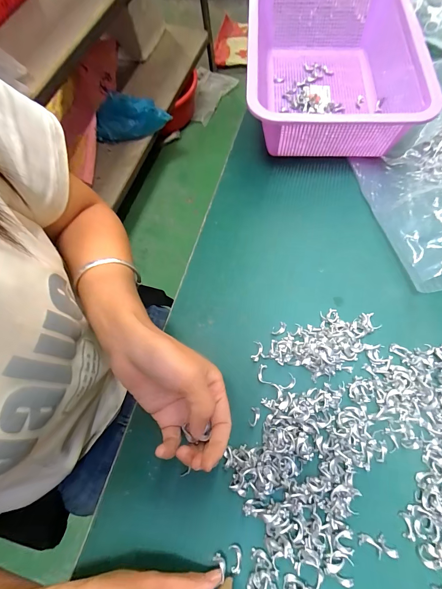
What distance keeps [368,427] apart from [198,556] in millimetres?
187

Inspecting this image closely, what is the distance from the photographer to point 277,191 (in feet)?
1.269

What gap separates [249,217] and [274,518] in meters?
0.322

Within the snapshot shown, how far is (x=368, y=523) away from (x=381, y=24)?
618 millimetres

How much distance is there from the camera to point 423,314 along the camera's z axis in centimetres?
30.0

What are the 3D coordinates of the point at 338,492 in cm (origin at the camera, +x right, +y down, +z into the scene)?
(10.4, 17.4, 23.4)

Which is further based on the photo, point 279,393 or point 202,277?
point 202,277

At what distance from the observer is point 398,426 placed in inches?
10.05

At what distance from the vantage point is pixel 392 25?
38.7cm

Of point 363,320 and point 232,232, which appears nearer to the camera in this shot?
point 363,320

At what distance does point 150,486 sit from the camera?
0.260m

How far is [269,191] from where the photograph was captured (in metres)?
0.389

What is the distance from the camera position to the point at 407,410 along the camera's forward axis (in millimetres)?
258

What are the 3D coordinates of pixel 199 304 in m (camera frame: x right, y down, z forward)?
(-0.022, 0.012, 0.326)

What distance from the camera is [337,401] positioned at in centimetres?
26.6

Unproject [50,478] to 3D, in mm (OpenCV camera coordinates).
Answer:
(-185, 203, 319)

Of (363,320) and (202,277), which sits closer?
(363,320)

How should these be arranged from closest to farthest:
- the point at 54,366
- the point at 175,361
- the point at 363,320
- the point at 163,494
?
1. the point at 175,361
2. the point at 54,366
3. the point at 163,494
4. the point at 363,320

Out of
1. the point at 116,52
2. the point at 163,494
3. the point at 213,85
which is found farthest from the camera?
the point at 213,85

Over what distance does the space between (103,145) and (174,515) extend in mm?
1299

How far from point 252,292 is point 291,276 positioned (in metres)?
0.051

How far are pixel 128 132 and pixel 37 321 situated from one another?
1.138 m

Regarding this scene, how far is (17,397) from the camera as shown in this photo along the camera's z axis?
0.211 meters
